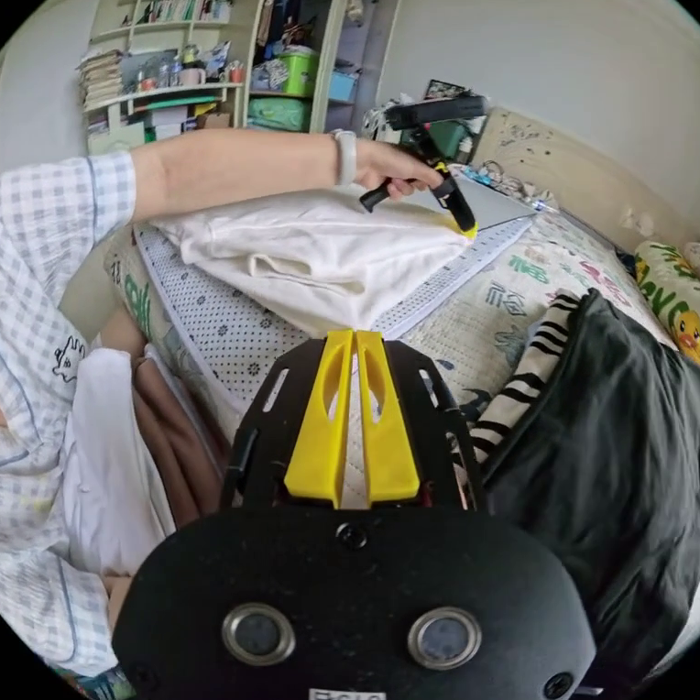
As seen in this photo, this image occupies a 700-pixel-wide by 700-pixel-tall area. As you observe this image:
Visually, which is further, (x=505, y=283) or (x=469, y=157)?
(x=469, y=157)

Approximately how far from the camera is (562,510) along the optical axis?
0.111m

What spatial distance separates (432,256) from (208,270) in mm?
312

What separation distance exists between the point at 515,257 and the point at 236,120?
7.876 feet

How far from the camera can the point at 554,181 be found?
137.7 centimetres

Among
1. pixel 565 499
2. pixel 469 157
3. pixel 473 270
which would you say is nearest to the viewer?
pixel 565 499

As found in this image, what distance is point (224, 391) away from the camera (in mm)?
219

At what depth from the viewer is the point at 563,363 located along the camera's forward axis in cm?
18.8

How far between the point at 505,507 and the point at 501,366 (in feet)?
0.568

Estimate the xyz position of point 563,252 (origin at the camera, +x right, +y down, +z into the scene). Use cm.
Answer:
(69.7, -31.2, 63.2)

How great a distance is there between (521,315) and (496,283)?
0.255ft

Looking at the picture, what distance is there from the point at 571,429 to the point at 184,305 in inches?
15.25

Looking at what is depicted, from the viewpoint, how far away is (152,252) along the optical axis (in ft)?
1.029

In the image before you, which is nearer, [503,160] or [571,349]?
[571,349]

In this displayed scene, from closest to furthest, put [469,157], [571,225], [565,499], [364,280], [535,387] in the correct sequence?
[565,499] < [535,387] < [364,280] < [571,225] < [469,157]

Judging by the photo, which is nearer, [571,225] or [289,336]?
[289,336]

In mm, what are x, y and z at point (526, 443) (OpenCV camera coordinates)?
(121, 66, 147)

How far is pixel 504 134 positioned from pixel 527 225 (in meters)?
1.610

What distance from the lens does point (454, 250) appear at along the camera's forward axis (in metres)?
0.404

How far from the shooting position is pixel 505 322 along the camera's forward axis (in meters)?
0.316

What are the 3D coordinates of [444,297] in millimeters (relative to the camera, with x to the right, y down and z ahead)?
(126, -70, 327)

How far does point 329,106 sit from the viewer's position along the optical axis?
201.9 centimetres

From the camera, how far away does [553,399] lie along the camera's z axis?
0.166 metres
